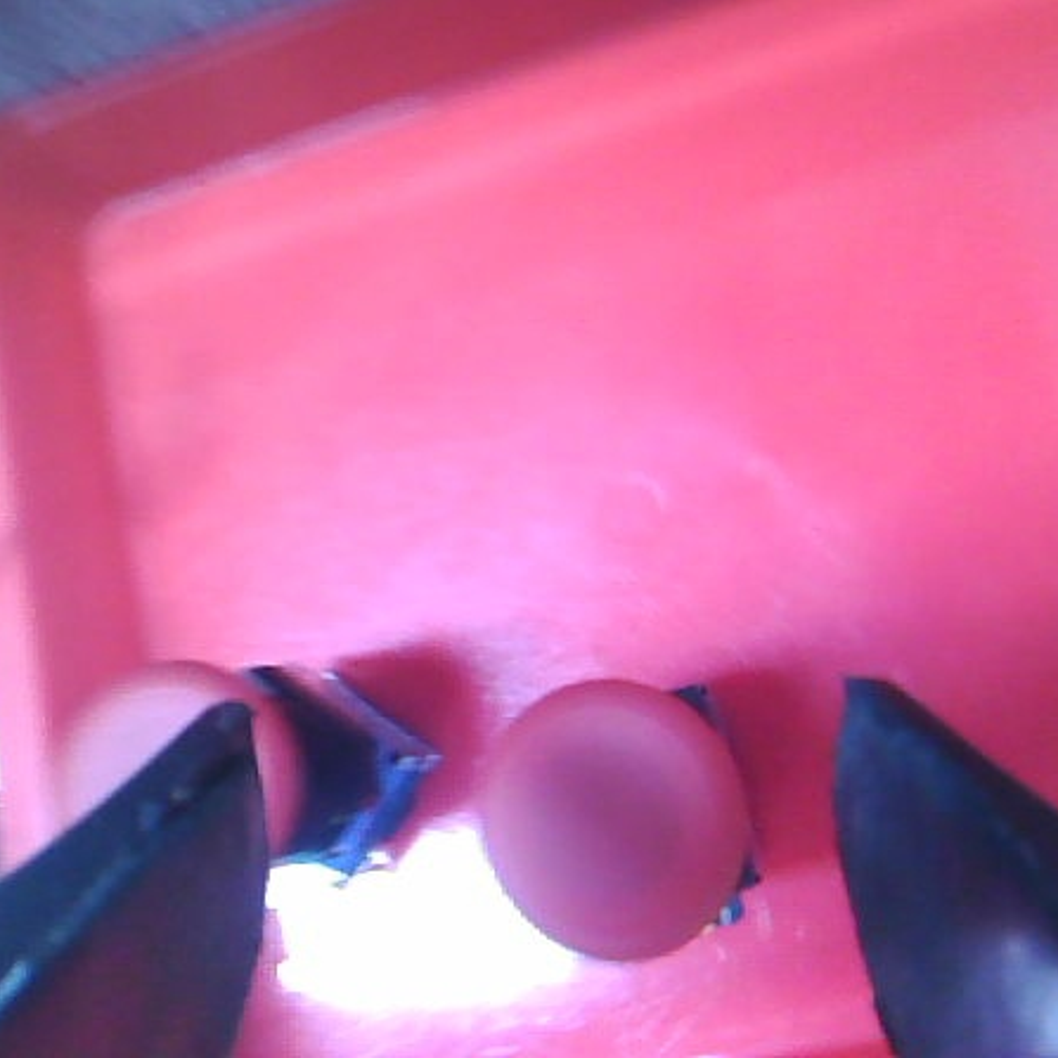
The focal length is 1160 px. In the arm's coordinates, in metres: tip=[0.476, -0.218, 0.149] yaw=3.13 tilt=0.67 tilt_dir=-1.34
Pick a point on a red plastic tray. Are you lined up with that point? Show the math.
Red plastic tray: at (486, 334)
Spot straight below the gripper: (630, 789)
Offset right in the picture ≈ -0.038 m
Offset up in the picture ≈ 0.100 m
Picture right, in the arm's axes = (cos(yaw), sin(yaw)) = (cos(3.13), sin(3.13)) = (-1.000, 0.012)
Picture up, in the arm's axes = (-sin(yaw), cos(yaw)) = (-0.012, -1.000)
Move = offset right × picture right + offset up × picture up = -0.038 × (-1.000, 0.012) + 0.100 × (-0.012, -1.000) = (0.037, -0.100) m
Target = tip + move = (0.476, -0.218) + (0.037, -0.100) = (0.513, -0.318) m
Length of the move = √(0.037² + (-0.100)²) = 0.107 m
Lined up (within 0.02 m)? 0.107 ≥ 0.02, so no
